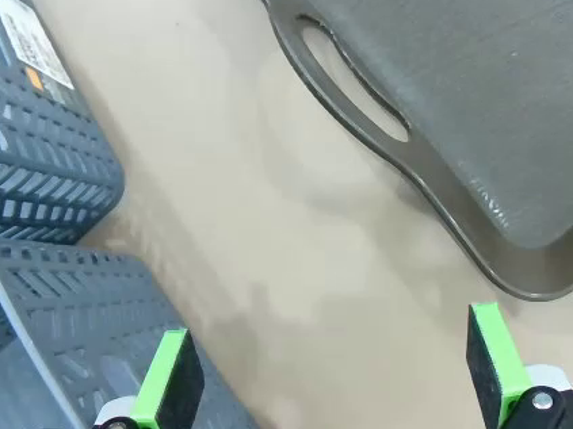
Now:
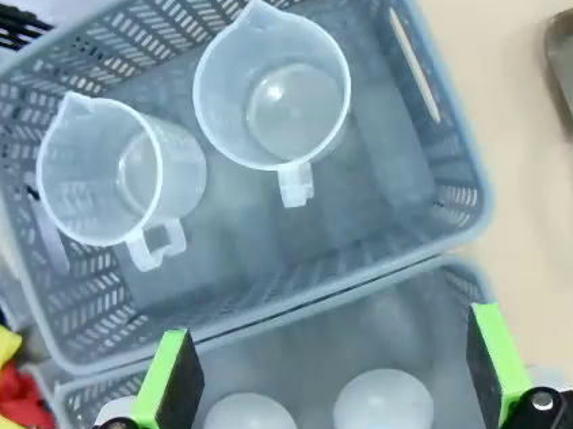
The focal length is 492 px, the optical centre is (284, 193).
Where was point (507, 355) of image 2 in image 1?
on the gripper
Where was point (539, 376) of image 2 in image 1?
on the gripper
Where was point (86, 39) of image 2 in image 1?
out of view
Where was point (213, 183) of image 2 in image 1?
out of view
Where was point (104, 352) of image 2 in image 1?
out of view
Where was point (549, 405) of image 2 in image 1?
on the gripper
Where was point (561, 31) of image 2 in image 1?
out of view
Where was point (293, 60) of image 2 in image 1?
out of view
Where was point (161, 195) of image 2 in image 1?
out of view
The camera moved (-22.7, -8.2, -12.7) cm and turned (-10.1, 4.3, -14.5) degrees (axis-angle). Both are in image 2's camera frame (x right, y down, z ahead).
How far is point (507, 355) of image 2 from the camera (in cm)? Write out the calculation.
Match in image 1: it moves with the camera, so can't triangulate
Estimated depth ≈ 10.6 cm
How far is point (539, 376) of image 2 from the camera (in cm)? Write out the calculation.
Match in image 1: it moves with the camera, so can't triangulate
Estimated depth ≈ 9.9 cm
